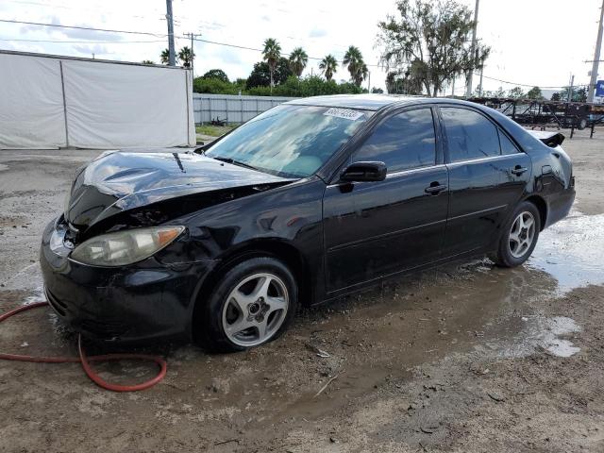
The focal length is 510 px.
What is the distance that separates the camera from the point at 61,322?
10.3 feet

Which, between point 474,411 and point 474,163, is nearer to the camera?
point 474,411

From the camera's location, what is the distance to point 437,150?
4.04 meters

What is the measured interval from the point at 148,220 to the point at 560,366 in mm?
2672

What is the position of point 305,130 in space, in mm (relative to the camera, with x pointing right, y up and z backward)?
(25, 723, -3869)

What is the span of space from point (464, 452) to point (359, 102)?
104 inches

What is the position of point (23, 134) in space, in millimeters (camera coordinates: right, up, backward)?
(-8219, 2712, -15102)

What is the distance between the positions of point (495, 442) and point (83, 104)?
1622 cm

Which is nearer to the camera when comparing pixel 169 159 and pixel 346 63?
pixel 169 159

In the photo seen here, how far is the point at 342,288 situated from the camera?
354 cm

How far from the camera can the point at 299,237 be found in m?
3.19

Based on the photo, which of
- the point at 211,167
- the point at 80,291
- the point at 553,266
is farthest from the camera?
the point at 553,266

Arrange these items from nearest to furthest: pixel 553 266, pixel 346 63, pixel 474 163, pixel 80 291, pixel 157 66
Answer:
pixel 80 291 → pixel 474 163 → pixel 553 266 → pixel 157 66 → pixel 346 63

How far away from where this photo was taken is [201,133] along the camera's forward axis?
25578 millimetres

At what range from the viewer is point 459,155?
4180mm

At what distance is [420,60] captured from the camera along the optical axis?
1367 inches

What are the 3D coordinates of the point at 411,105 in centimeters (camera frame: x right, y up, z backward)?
(85, 94, -399)

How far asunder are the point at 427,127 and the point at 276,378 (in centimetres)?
227

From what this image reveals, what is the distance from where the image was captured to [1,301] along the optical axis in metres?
3.82

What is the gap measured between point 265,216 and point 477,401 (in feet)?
5.18

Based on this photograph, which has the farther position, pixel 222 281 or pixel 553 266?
pixel 553 266

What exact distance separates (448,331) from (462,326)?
0.17 m

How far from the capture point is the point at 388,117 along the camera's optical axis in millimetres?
3803
